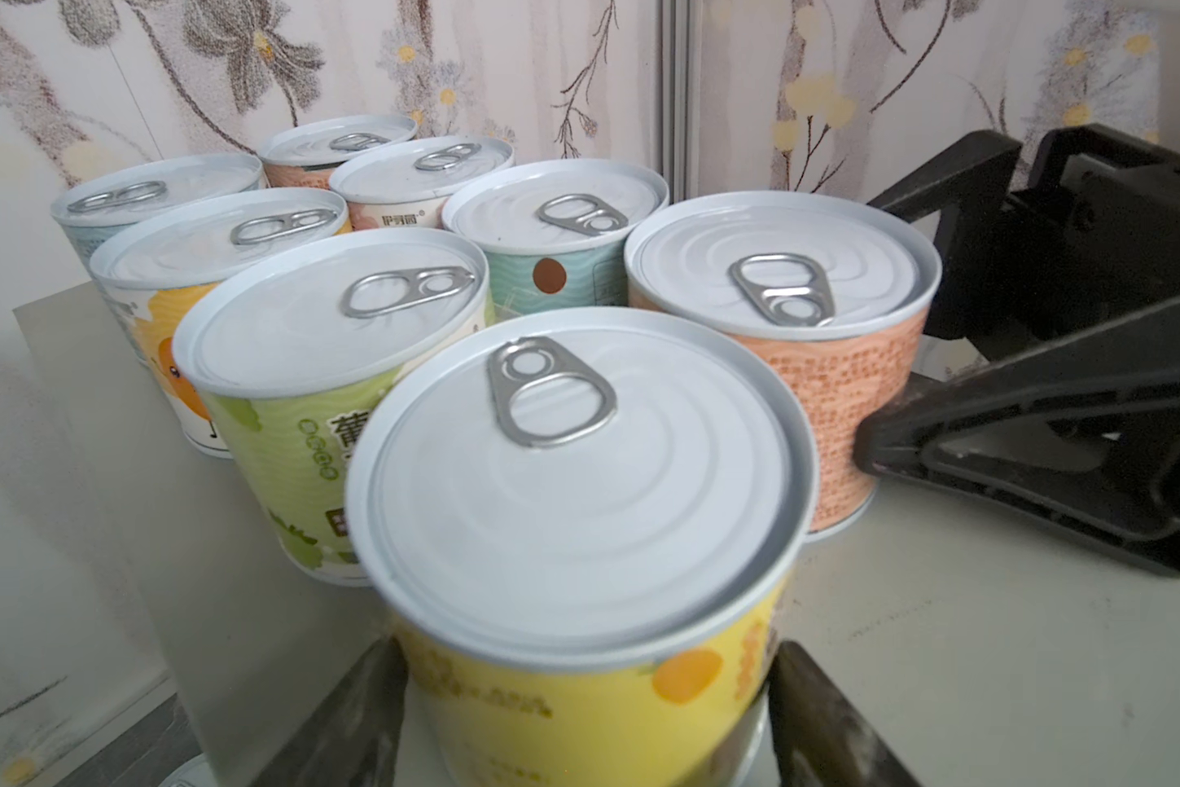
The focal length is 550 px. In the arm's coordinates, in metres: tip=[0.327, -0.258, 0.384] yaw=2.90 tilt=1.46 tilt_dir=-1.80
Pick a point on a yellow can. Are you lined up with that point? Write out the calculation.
Yellow can: at (580, 494)
Going straight down, the gripper lands at: (579, 663)
Error right in the image: about 0.003 m
Error up in the image: about 0.006 m
Image right, in the arm's axes = (cos(yaw), sin(yaw)) = (cos(2.90), sin(2.90)) = (-0.971, 0.239)
Image up, in the arm's axes = (-sin(yaw), cos(yaw)) = (-0.239, -0.971)
Move = error right * image right + error up * image up = 0.003 * (-0.971, 0.239) + 0.006 * (-0.239, -0.971) = (-0.004, -0.005) m
Goal = tip + move = (0.327, -0.258) + (-0.004, -0.005) = (0.323, -0.263) m
Distance to move = sqrt((-0.004)^2 + (-0.005)^2) = 0.006 m
Lined up (within 0.02 m)? 0.006 < 0.02, so yes
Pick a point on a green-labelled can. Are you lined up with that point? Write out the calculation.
Green-labelled can: at (303, 339)
Going straight down, the gripper lands at: (579, 663)
Error right in the image: about -0.061 m
Error up in the image: about 0.055 m
Image right, in the arm's axes = (cos(yaw), sin(yaw)) = (cos(2.90), sin(2.90)) = (-0.971, 0.239)
Image up, in the arm's axes = (-sin(yaw), cos(yaw)) = (-0.239, -0.971)
Move = error right * image right + error up * image up = -0.061 * (-0.971, 0.239) + 0.055 * (-0.239, -0.971) = (0.046, -0.068) m
Goal = tip + move = (0.327, -0.258) + (0.046, -0.068) = (0.373, -0.326) m
Distance to move = sqrt(0.046^2 + (-0.068)^2) = 0.082 m
Lined up (within 0.02 m)? 0.082 >= 0.02, so no
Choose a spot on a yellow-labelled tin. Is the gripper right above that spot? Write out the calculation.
Yellow-labelled tin: at (156, 267)
Going straight down, the gripper lands at: (579, 663)
Error right in the image: about -0.123 m
Error up in the image: about 0.098 m
Image right, in the arm's axes = (cos(yaw), sin(yaw)) = (cos(2.90), sin(2.90)) = (-0.971, 0.239)
Image up, in the arm's axes = (-sin(yaw), cos(yaw)) = (-0.239, -0.971)
Move = error right * image right + error up * image up = -0.123 * (-0.971, 0.239) + 0.098 * (-0.239, -0.971) = (0.096, -0.125) m
Goal = tip + move = (0.327, -0.258) + (0.096, -0.125) = (0.423, -0.383) m
Distance to move = sqrt(0.096^2 + (-0.125)^2) = 0.158 m
Lined up (within 0.02 m)? 0.158 >= 0.02, so no
